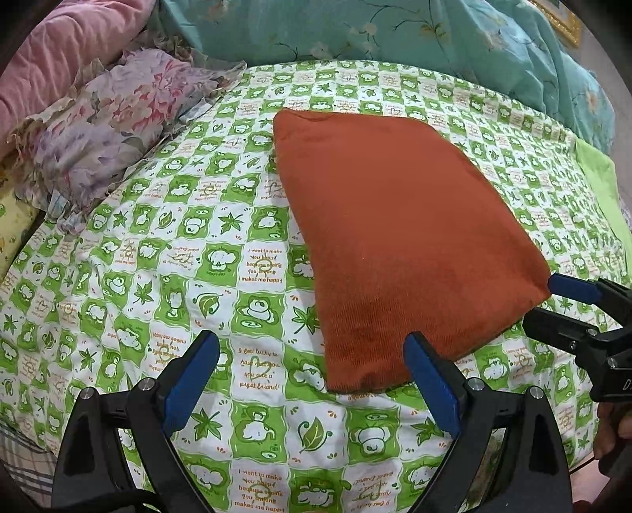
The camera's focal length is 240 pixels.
Operator: What's the z-distance of the bed sheet @ (166, 252) from the camera? [centimeters] Round it.
Robot: 20
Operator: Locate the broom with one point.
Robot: Not in frame
Operator: How far does the camera sit from point (232, 394)? [centimeters] Round it.
Robot: 15
Operator: Need the closer of the orange-brown folded cloth @ (399, 245) and point (237, 70) to the camera.
Robot: orange-brown folded cloth @ (399, 245)
